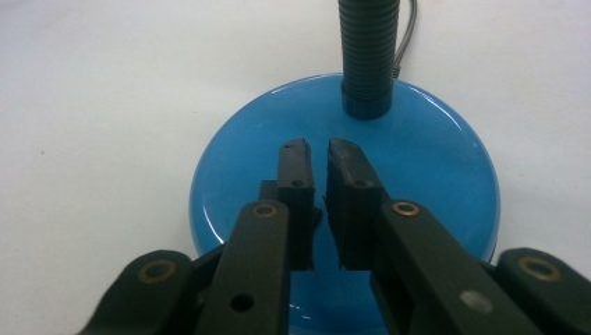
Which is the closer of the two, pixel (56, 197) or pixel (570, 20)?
I'd say pixel (56, 197).
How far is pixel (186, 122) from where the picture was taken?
That's 20.3 cm.
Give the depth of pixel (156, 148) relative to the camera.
19.2 cm or so.
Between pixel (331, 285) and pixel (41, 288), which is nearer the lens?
Looks like pixel (331, 285).
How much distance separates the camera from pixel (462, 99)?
Approximately 17.9 cm.
